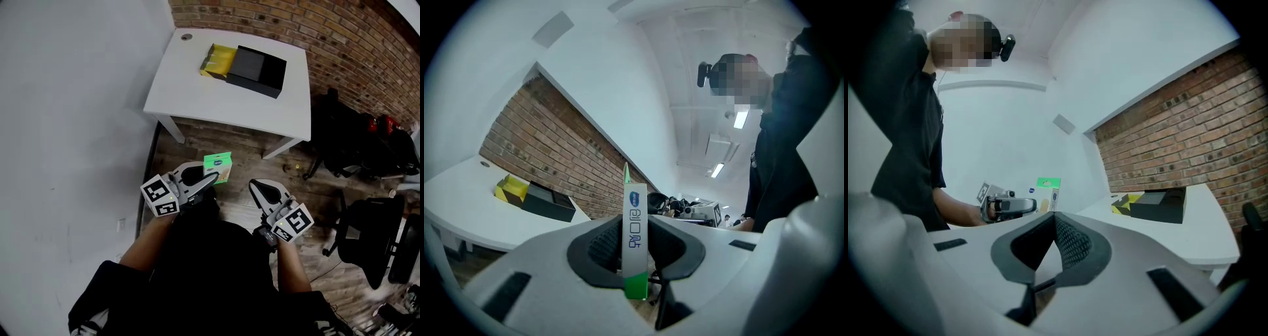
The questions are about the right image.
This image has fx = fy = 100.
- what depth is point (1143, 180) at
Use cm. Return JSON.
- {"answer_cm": 64.5}
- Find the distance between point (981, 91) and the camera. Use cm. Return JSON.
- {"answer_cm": 78.4}
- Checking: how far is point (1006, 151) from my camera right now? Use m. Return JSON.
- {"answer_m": 0.789}
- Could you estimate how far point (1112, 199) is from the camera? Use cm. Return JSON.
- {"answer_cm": 75.4}
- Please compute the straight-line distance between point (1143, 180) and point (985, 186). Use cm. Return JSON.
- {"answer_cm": 98.2}
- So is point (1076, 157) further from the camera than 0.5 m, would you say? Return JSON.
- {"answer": true}
